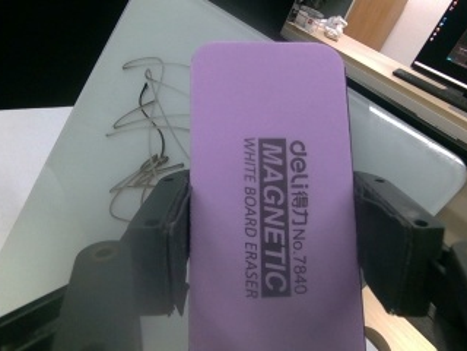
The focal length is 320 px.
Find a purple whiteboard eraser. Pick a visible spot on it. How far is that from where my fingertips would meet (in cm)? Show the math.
Where the fingertips would meet: at (266, 199), depth ≈ 11.2 cm
Purple whiteboard eraser: at (275, 281), depth ≈ 8.9 cm
Ahead = object depth - fingertip depth = 8.9 - 11.2 = -2.3 cm
Right of the fingertips ≈ 0.1 cm
Down from the fingertips ≈ 2.1 cm
Distance = √(ahead² + right² + down²) = √((-2.3)² + 0.1² + 2.1²) = 3.1 cm
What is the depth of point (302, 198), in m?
0.091
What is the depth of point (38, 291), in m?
0.226
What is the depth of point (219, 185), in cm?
9.2
